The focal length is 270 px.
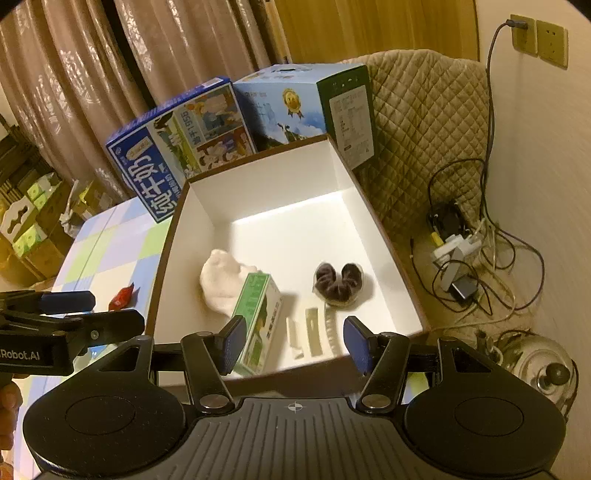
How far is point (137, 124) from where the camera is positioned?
0.42 meters

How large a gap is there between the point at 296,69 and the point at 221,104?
0.524ft

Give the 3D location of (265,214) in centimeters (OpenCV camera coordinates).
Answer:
(-5.0, -7.5, 49.0)

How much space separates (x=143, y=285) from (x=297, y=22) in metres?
0.62

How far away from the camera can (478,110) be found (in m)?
0.50

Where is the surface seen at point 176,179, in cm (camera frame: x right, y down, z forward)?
(-24.7, -16.3, 53.2)

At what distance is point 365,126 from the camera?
1.474 feet

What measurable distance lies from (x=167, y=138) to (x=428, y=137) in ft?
1.92

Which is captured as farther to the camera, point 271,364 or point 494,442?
point 271,364

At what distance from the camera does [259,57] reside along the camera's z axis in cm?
102.1

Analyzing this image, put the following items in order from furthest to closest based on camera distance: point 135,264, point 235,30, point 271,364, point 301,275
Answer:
1. point 235,30
2. point 135,264
3. point 301,275
4. point 271,364

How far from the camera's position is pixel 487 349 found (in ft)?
1.27

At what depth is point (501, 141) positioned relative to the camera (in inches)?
20.18

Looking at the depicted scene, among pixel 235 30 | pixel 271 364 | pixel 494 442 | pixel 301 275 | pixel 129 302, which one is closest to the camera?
pixel 494 442

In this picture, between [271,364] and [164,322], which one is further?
[271,364]

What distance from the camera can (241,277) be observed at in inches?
14.77

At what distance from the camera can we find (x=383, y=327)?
30.5 centimetres

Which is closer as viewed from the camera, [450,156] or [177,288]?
[177,288]

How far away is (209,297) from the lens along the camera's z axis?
34.9 cm

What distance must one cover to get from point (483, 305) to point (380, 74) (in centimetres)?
59.1

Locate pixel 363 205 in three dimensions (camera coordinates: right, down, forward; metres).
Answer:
(0.078, -0.057, 0.298)

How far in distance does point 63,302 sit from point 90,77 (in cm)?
161.5

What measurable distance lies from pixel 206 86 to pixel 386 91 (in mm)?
380
